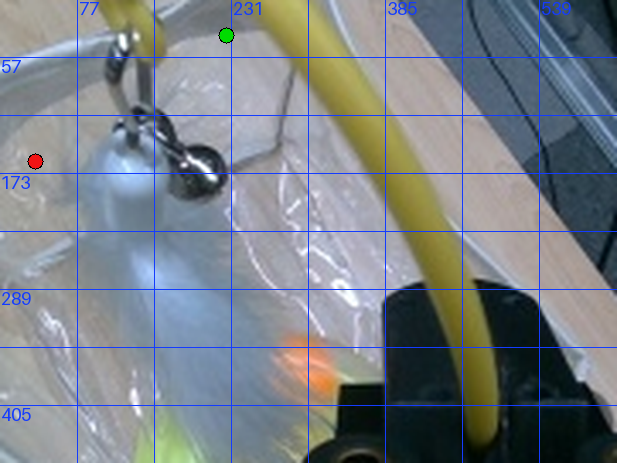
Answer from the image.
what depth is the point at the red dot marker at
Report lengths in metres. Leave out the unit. 0.505
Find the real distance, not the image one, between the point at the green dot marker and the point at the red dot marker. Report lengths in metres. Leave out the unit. 0.159
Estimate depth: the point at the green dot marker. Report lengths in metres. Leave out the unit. 0.555
